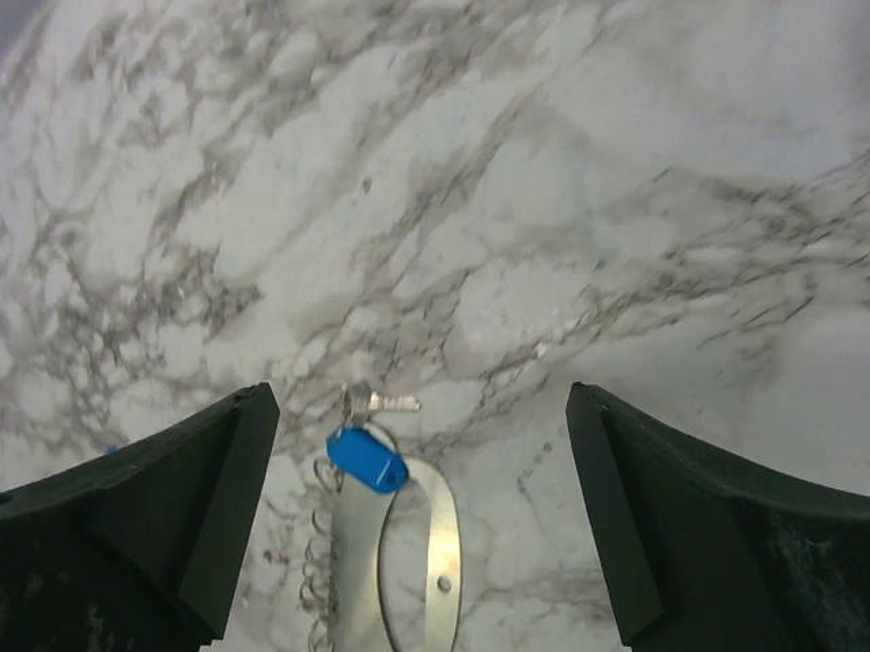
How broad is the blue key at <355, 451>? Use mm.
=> Around 23 millimetres across.
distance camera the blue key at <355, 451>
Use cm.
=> Looks like 28.7 centimetres.
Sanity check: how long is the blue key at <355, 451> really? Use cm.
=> Approximately 4.8 centimetres.
